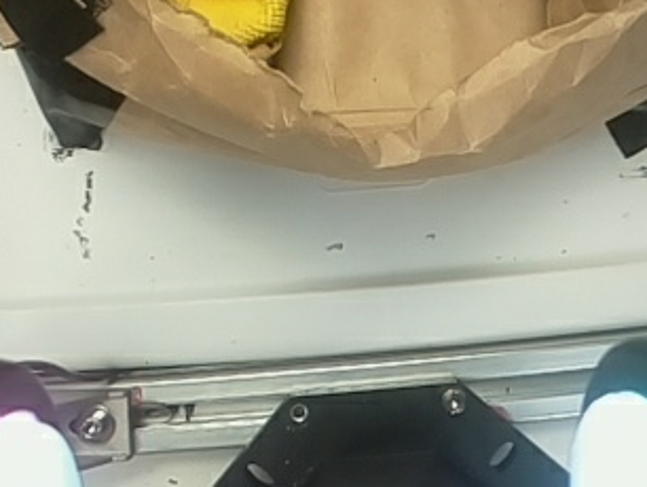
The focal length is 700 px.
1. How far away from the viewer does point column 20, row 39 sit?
Estimated at 18.8 cm.
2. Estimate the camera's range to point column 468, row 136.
18.7 cm from the camera.
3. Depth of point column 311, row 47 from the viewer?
I'd estimate 28.7 cm.
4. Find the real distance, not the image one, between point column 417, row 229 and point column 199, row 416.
About 12.0 cm.
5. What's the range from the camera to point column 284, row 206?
29.8 cm, roughly.
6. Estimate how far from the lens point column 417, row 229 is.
Roughly 30.0 cm.
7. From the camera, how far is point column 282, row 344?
29.9 cm or so.
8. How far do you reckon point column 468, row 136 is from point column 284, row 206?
Best guess: 12.4 cm.
